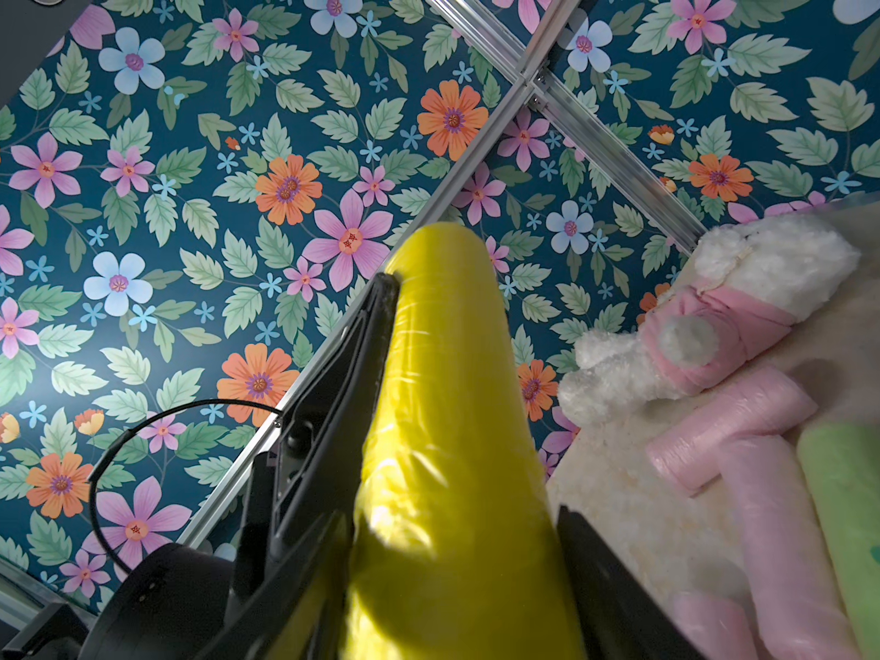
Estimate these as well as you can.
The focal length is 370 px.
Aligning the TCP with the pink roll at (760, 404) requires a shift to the right.
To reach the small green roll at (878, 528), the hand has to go right.
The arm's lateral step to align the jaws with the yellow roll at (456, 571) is 0.003 metres right.
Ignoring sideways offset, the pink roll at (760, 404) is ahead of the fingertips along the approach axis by 0.199 metres.
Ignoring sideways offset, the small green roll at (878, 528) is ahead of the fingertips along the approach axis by 0.081 metres.
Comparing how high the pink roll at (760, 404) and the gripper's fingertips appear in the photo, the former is higher.
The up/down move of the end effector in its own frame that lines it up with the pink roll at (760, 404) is 0.117 metres down.
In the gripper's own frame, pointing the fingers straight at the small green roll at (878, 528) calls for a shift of 0.254 metres right and 0.109 metres down.
